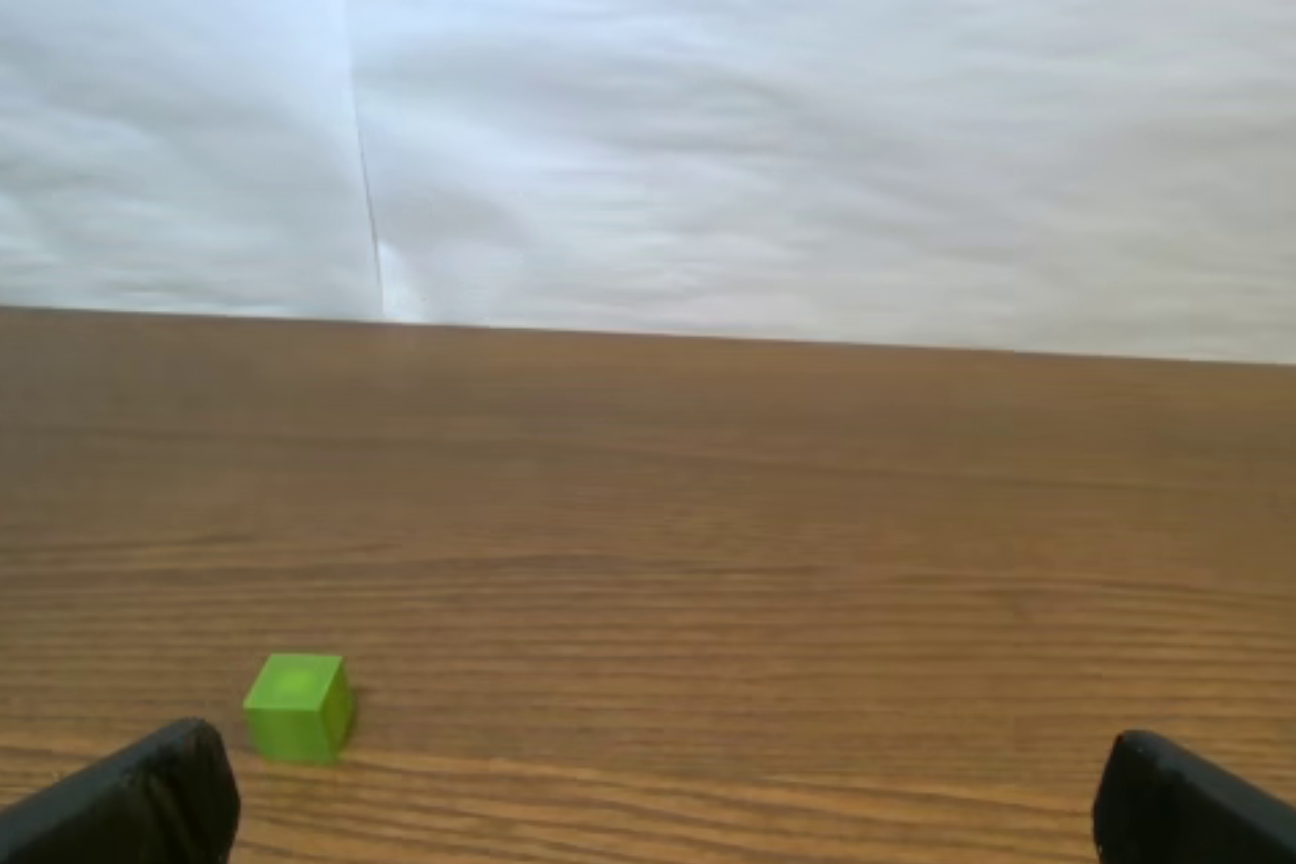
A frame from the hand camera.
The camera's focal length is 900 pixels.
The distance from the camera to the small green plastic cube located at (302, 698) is 0.300 metres.
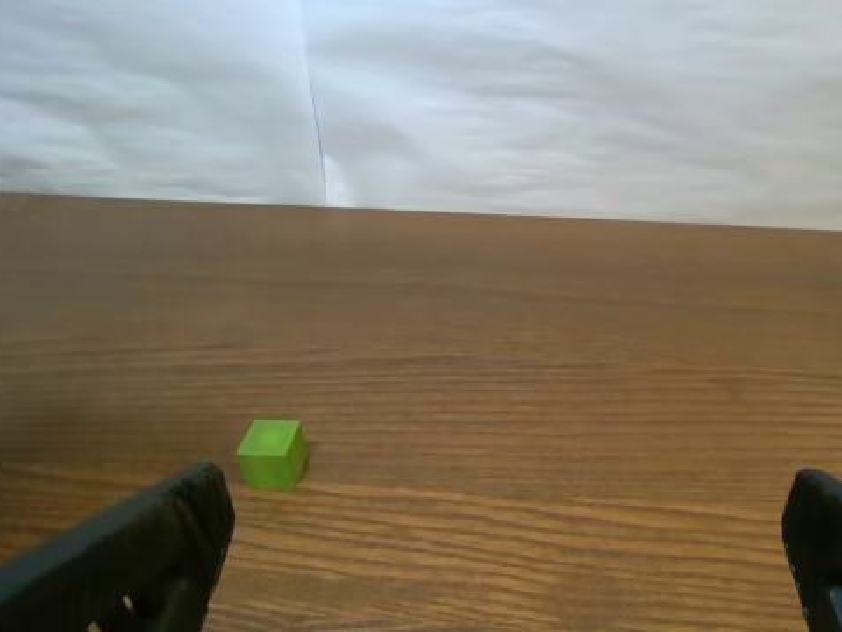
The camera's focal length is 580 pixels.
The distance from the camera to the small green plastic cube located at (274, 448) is 0.300 metres.
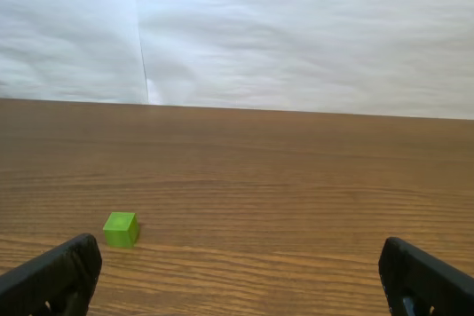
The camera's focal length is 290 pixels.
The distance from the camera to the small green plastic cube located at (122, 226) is 0.300 metres.
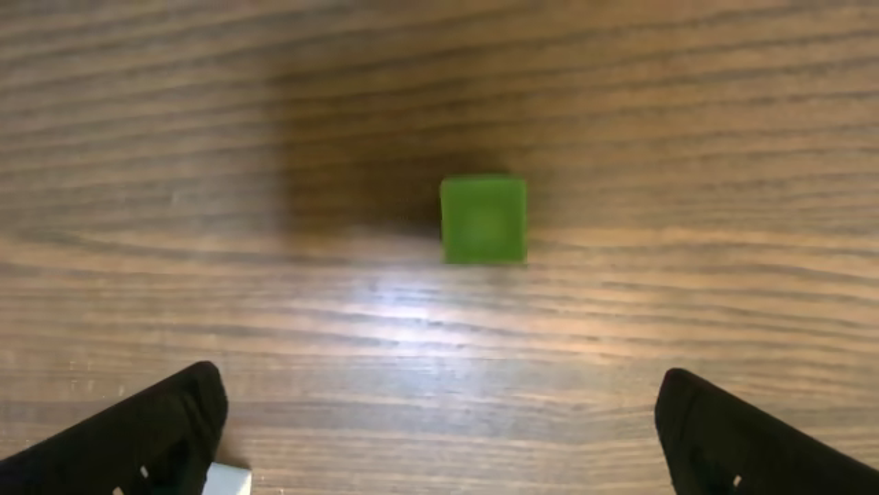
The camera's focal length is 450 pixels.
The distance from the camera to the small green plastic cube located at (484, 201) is 0.140 metres.
